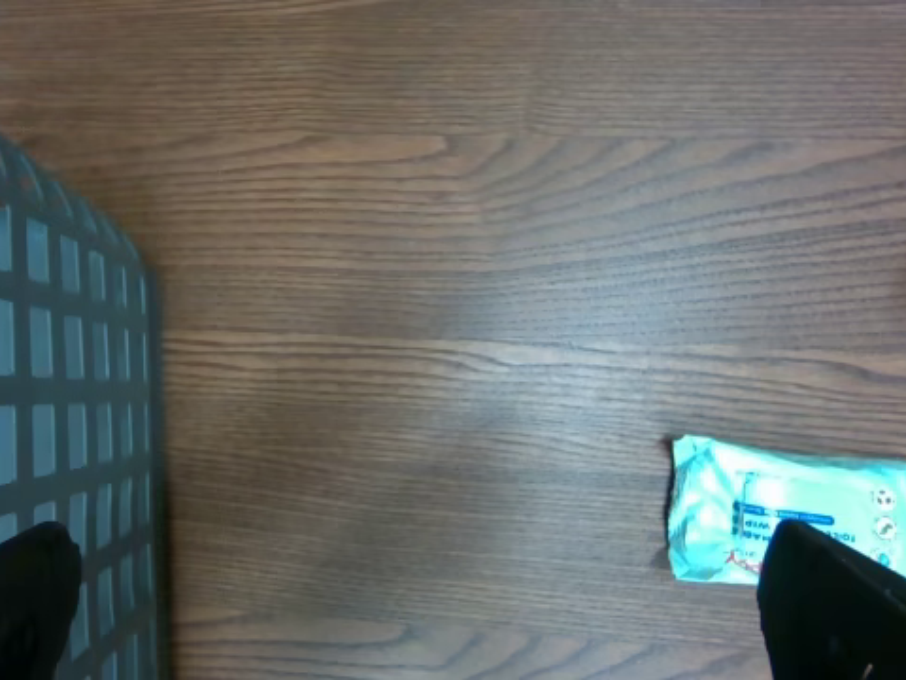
The approach depth from the fingertips to the wipes pack at pixel [748, 488] is about 17.6 cm.
The wipes pack at pixel [748, 488] is positioned to the gripper's right.
